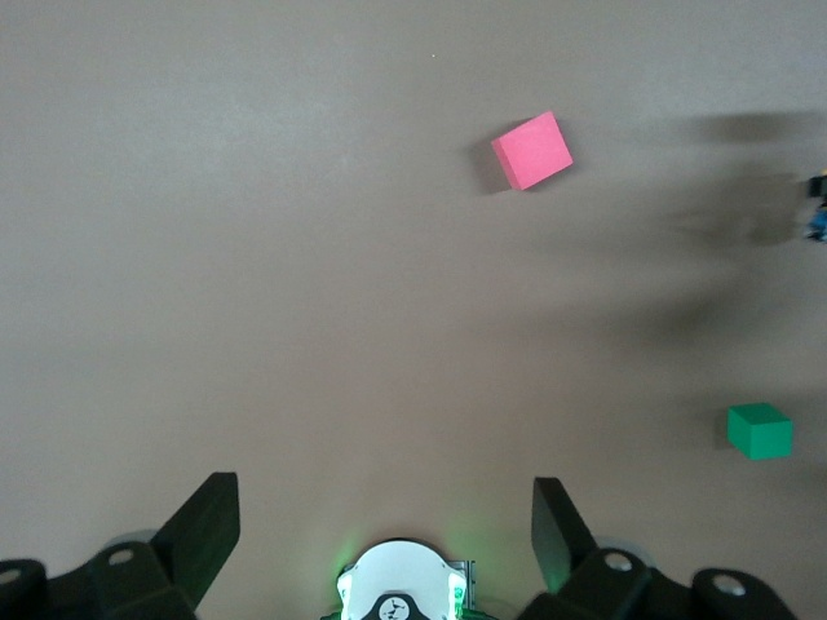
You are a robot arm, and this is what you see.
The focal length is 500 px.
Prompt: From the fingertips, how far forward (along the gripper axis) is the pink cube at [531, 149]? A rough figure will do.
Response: Still 37cm.

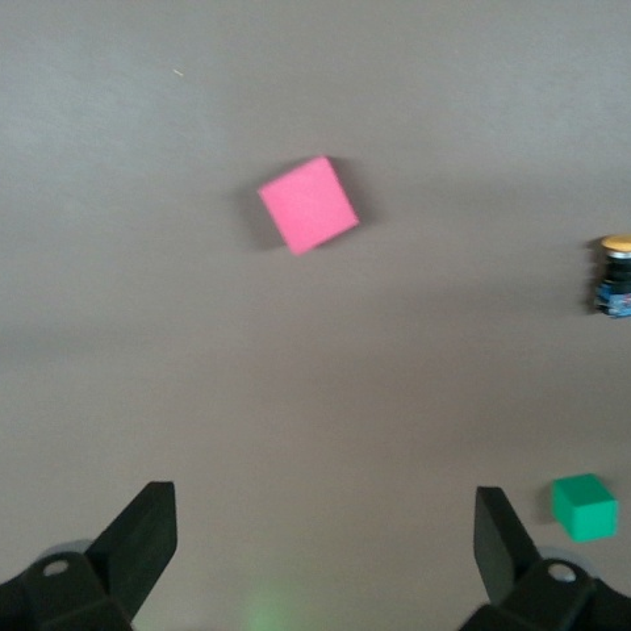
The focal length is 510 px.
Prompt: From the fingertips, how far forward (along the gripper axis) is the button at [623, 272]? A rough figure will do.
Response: Still 34cm.

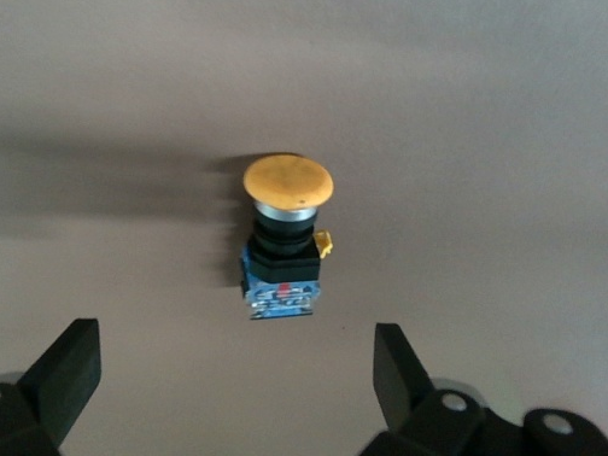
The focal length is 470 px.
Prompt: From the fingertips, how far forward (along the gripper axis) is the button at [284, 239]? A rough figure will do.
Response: Still 5cm.

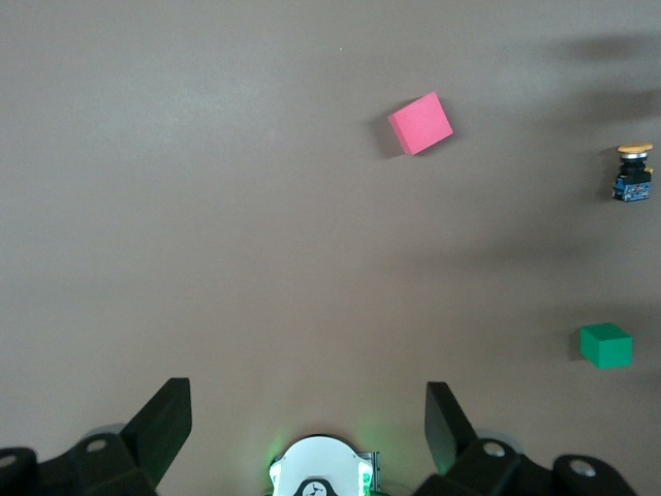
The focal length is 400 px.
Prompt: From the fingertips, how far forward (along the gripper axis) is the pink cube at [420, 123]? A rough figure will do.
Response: Still 37cm.

